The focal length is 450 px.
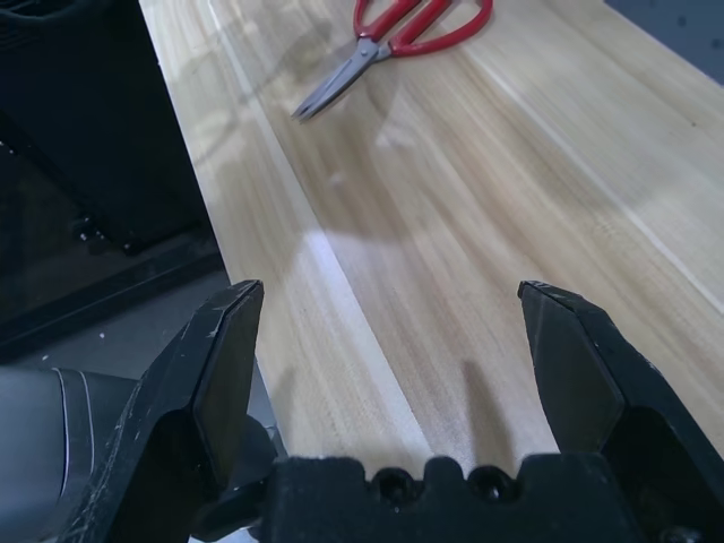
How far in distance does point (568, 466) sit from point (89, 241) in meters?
1.072

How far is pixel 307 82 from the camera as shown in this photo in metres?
0.289

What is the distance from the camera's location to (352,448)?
17.5 centimetres

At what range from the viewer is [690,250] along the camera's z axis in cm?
19.8

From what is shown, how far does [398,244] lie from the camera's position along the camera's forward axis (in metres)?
0.219

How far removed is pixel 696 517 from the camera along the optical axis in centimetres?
6.6

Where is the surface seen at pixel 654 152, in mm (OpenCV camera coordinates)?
(150, -60, 226)

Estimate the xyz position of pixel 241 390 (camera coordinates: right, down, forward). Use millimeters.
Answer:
(-27, 28, 103)

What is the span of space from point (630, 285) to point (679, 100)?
123 millimetres

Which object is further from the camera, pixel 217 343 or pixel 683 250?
pixel 683 250

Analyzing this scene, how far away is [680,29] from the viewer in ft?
0.824

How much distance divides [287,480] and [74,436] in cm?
22.9

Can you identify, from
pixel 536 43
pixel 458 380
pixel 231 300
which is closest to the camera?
pixel 231 300

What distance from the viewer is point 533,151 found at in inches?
9.32

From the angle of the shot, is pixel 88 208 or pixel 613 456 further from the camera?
pixel 88 208

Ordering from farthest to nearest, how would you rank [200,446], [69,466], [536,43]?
1. [536,43]
2. [69,466]
3. [200,446]

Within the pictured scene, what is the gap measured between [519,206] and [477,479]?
0.183 meters

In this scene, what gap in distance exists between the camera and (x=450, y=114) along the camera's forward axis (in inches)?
10.17

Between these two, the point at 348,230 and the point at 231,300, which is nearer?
the point at 231,300

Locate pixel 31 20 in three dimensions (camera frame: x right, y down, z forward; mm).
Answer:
(-401, -304, 543)

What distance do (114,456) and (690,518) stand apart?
0.088 meters

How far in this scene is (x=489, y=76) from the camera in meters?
0.270

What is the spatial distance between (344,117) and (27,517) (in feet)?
0.881
